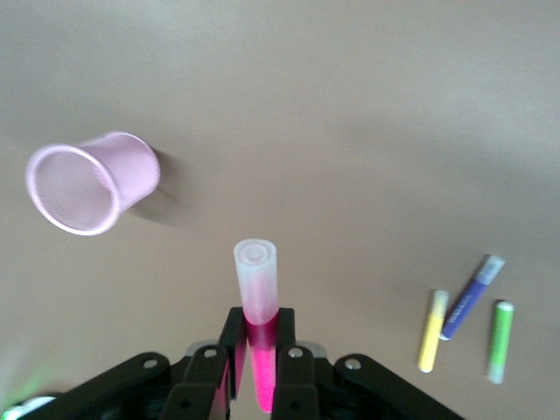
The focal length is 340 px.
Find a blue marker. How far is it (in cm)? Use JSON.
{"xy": [494, 262], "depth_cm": 40.1}
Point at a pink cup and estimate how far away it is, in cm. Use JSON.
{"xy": [82, 184], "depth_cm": 38.3}
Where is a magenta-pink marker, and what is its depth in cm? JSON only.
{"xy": [255, 254], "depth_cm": 12.9}
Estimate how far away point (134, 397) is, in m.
0.10
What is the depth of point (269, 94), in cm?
35.9
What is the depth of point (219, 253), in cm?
44.0
